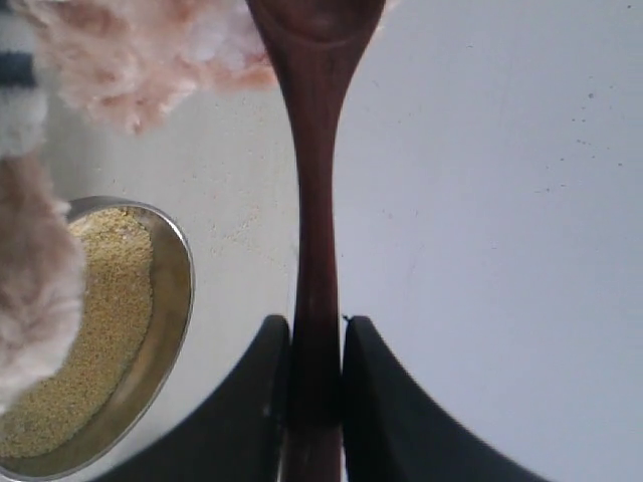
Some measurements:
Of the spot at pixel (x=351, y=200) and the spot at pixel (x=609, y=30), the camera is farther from the spot at pixel (x=351, y=200).
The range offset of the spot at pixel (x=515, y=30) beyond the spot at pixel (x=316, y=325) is 348 mm.
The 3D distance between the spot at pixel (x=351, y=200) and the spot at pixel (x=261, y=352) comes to 471 mm.
